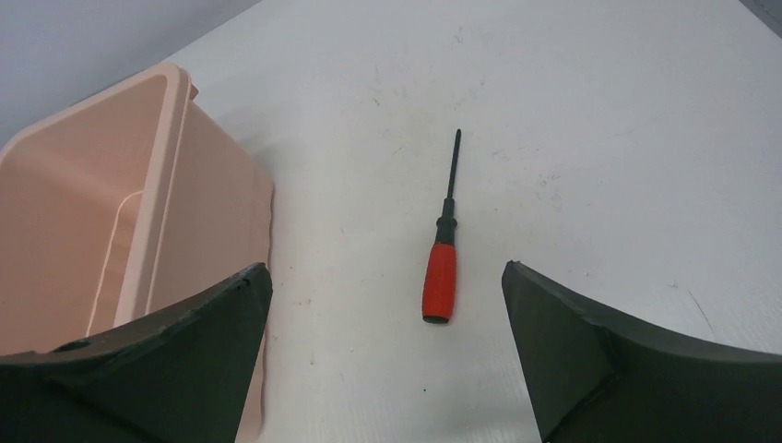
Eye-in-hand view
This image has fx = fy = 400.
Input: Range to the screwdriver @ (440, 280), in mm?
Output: 282 mm
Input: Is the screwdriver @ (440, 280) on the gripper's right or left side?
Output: right
